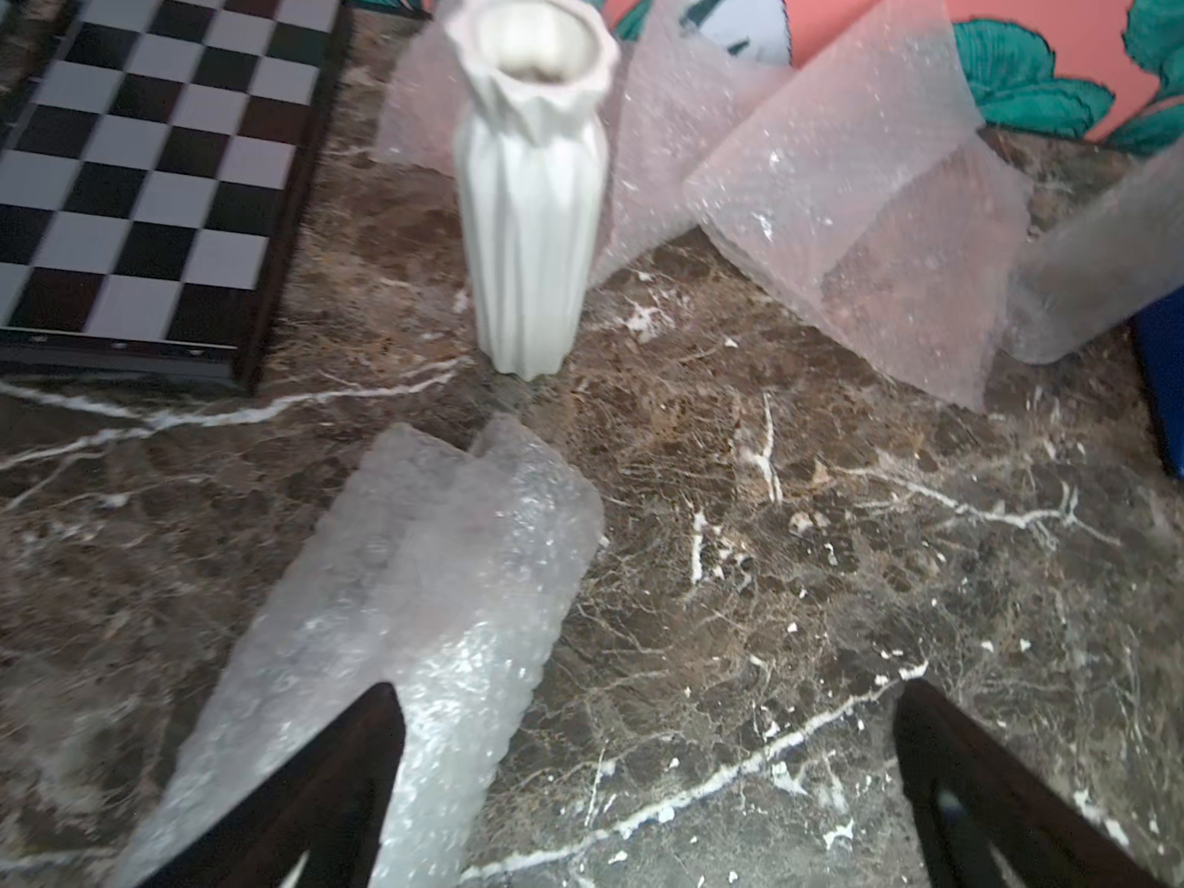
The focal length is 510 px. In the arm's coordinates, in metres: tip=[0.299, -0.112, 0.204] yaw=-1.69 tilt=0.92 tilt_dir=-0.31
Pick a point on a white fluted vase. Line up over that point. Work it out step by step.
White fluted vase: pixel (534, 43)
Where the gripper would land: (558, 682)
Offset right in the picture ~ -0.037 m
Offset up in the picture ~ 0.190 m
Picture right, in the arm's axes = (cos(yaw), sin(yaw)) = (cos(-1.69), sin(-1.69)) = (-0.119, -0.993)
Picture up, in the arm's axes = (-sin(yaw), cos(yaw)) = (0.993, -0.119)
Move = offset right * picture right + offset up * picture up = -0.037 * (-0.119, -0.993) + 0.190 * (0.993, -0.119) = (0.193, 0.014) m
Goal = tip + move = (0.299, -0.112) + (0.193, 0.014) = (0.492, -0.098) m
Distance to move = sqrt(0.193**2 + 0.014**2) = 0.194 m
Lined up before the move (within 0.02 m)? 0.194 >= 0.02, so no
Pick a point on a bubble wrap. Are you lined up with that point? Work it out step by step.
Bubble wrap: pixel (427, 587)
Where the gripper would land: (558, 682)
Offset right in the picture ~ -0.058 m
Offset up in the picture ~ 0.031 m
Picture right, in the arm's axes = (cos(yaw), sin(yaw)) = (cos(-1.69), sin(-1.69)) = (-0.119, -0.993)
Picture up, in the arm's axes = (-sin(yaw), cos(yaw)) = (0.993, -0.119)
Move = offset right * picture right + offset up * picture up = -0.058 * (-0.119, -0.993) + 0.031 * (0.993, -0.119) = (0.038, 0.054) m
Goal = tip + move = (0.299, -0.112) + (0.038, 0.054) = (0.337, -0.058) m
Distance to move = sqrt(0.038**2 + 0.054**2) = 0.066 m
Lined up (within 0.02 m)? 0.066 >= 0.02, so no
